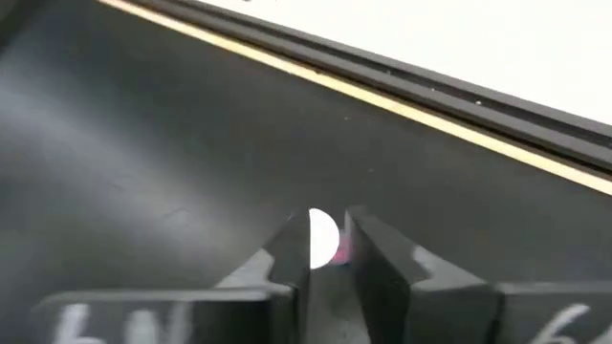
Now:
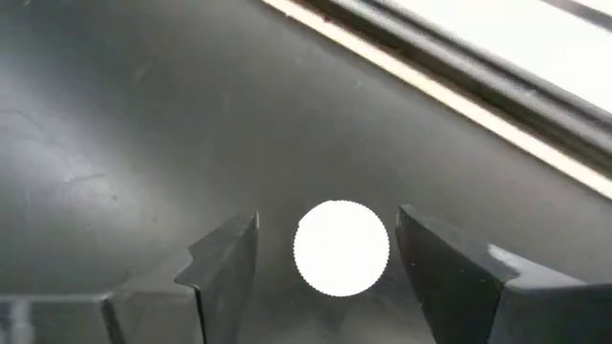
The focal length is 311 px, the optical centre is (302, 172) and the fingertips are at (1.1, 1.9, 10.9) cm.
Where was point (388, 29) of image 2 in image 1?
[362, 72]
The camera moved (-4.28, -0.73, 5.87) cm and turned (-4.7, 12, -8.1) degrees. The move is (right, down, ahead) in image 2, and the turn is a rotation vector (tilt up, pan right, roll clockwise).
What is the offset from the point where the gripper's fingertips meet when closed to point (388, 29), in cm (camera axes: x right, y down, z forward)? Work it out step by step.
Same point in image 1: (362, 72)
Lens distortion: small
With the camera's turn undone = (362, 72) rotated by (4.7, -12, 8.1) degrees = (312, 51)
Parallax in x = 312 - 388 = -76 px
Pixels from centre = 312 - 302 = 10 px
Depth = (focal length * move right - pixels from centre * move ahead) / parallax = (311 * (-4.28) - 10 * 5.87) / (-76) = (-1331.08 - 58.7) / (-76) = -1389.78 / (-76) = 18.3 cm
Right of the camera = (x - centre x) * depth / focal length = (388 - 302) * 18.3 / 311 = 5.1 cm
Down from the camera = (y - centre y) * depth / focal length = (29 - 172) * 18.3 / 311 = -8.4 cm
From the fingertips = (right, down, depth) - fingertips = (5.1, -8.4, 18.3) - (1.1, 1.9, 10.9) = (4.0, -10.3, 7.4) cm
If I closed now, would that point be between the fingertips? no
